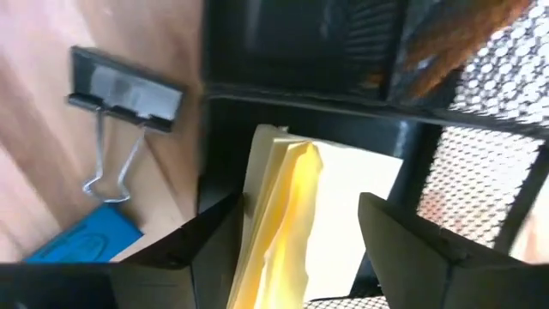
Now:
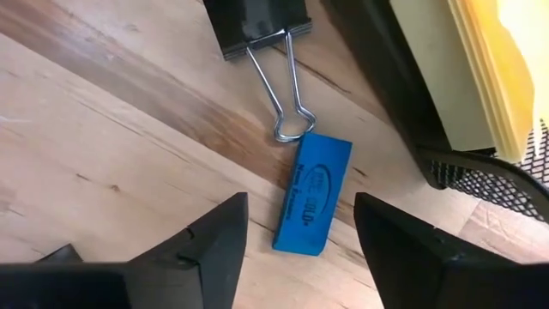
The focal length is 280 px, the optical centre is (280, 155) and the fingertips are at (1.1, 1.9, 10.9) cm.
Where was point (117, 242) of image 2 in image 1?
out of view
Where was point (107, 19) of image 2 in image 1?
out of view
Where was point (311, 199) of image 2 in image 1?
[75, 254]
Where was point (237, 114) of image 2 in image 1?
[61, 146]
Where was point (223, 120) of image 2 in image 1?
[44, 142]
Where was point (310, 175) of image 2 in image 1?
[86, 237]
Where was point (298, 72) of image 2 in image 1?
[142, 153]
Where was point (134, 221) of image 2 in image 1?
out of view
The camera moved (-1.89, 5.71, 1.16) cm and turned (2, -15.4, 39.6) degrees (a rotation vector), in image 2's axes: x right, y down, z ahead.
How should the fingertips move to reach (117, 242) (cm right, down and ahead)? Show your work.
Same point in image 1: out of view, so can't triangulate
Depth ≈ 10.6 cm
Right of the camera = (x - centre x) * depth / focal length = (117 - 280) * 10.6 / 280 = -6.2 cm
Down from the camera = (y - centre y) * depth / focal length = (242 - 155) * 10.6 / 280 = 3.3 cm
From the fingertips = (right, down, depth) - fingertips = (-6.2, 3.3, 10.6) - (1.1, 1.9, 10.9) = (-7.3, 1.4, -0.3) cm
Between the fingers? no
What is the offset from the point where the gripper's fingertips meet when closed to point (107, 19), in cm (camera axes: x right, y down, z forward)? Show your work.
Same point in image 1: out of view, so can't triangulate
Depth ≈ 9.3 cm
Right of the camera = (x - centre x) * depth / focal length = (107 - 280) * 9.3 / 280 = -5.7 cm
Down from the camera = (y - centre y) * depth / focal length = (19 - 155) * 9.3 / 280 = -4.5 cm
From the fingertips = (right, down, depth) - fingertips = (-5.7, -4.5, 9.3) - (1.1, 1.9, 10.9) = (-6.8, -6.4, -1.6) cm
Between the fingers? no
